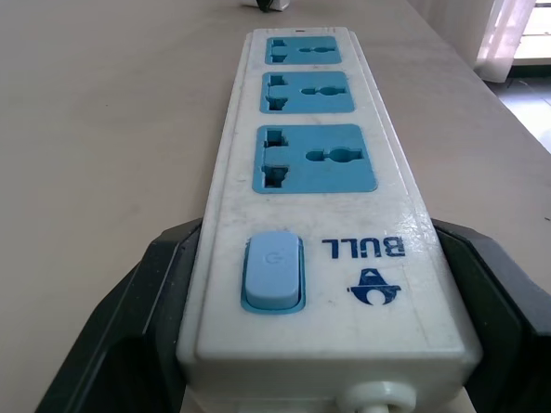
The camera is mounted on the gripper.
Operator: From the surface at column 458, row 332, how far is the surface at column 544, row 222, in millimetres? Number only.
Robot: 89
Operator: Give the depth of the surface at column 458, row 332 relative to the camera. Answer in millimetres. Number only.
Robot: 66
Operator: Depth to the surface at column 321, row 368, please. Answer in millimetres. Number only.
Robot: 67
